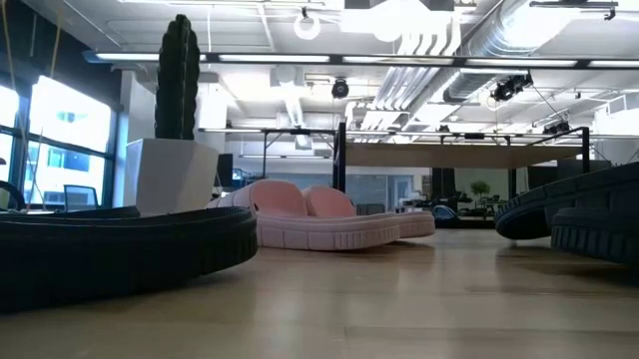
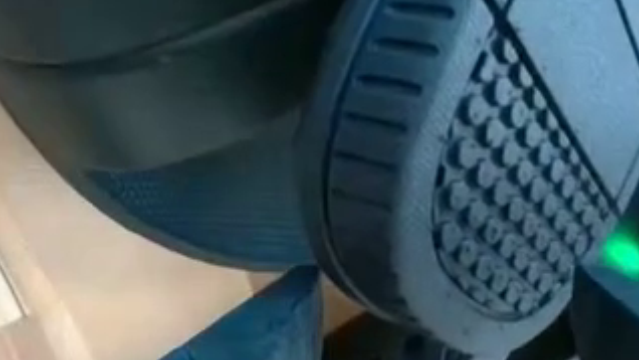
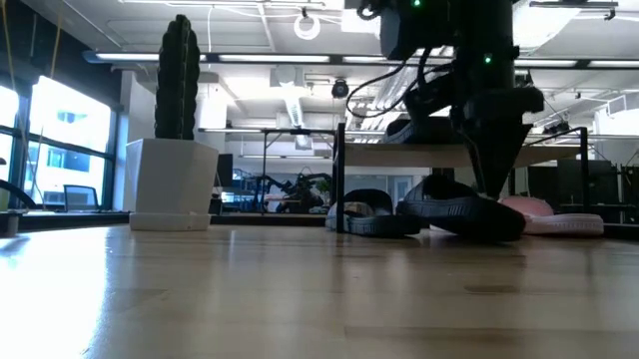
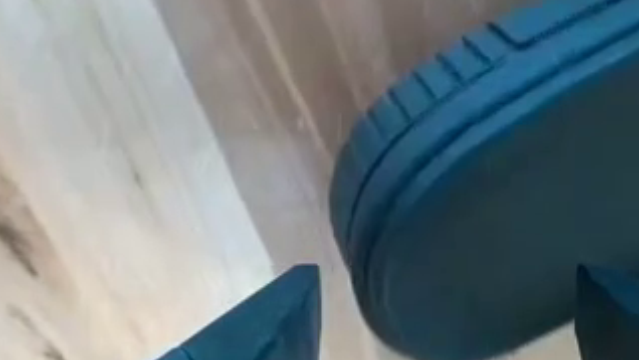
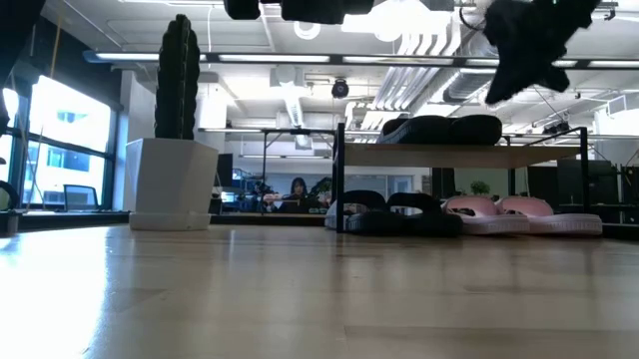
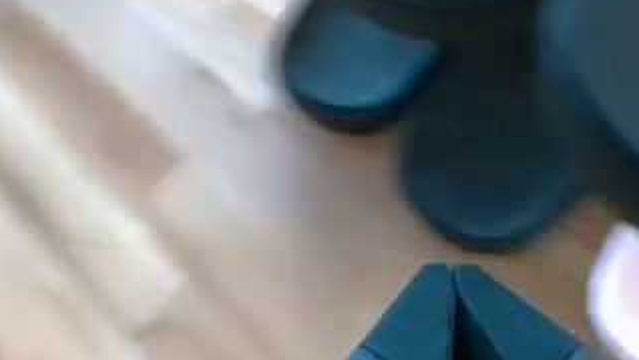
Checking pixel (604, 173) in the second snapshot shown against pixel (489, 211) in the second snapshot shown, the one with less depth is pixel (489, 211) in the second snapshot shown.
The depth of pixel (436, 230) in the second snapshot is 94 mm.
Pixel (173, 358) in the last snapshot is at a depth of 320 mm.
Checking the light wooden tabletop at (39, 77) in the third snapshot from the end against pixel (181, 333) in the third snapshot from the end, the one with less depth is the light wooden tabletop at (39, 77) in the third snapshot from the end.
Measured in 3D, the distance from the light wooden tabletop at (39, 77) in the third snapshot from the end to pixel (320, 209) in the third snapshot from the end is 67 mm.
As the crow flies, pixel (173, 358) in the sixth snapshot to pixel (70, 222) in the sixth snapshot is 100 mm.
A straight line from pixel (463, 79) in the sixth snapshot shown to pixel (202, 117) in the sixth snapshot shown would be 142 mm long.
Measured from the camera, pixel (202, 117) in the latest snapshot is 361 mm away.
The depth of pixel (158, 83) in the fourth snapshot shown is 145 mm.
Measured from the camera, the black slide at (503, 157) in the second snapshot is 97 mm away.
